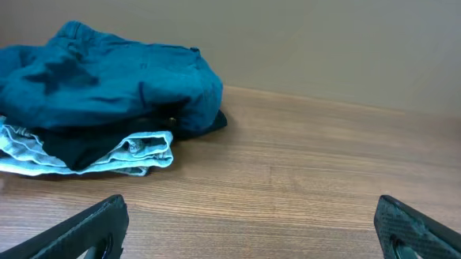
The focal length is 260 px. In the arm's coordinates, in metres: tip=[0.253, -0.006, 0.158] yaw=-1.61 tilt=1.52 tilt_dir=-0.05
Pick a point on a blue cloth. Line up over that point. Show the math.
Blue cloth: at (93, 80)
Where the gripper would land: below the image
Gap right in the image ≈ -0.188 m
Gap up in the image ≈ 0.233 m
Image right, in the arm's axes = (cos(yaw), sin(yaw)) = (cos(-1.61), sin(-1.61)) = (-0.039, -0.999)
Image up, in the arm's axes = (-sin(yaw), cos(yaw)) = (0.999, -0.039)
Move = gap right × image right + gap up × image up = -0.188 × (-0.039, -0.999) + 0.233 × (0.999, -0.039) = (0.240, 0.179) m
New position = tip + move = (0.253, -0.006) + (0.240, 0.179) = (0.493, 0.173) m
Distance to move = √(0.240² + 0.179²) = 0.299 m
Lined up before the move (within 0.02 m)? 0.299 ≥ 0.02, so no
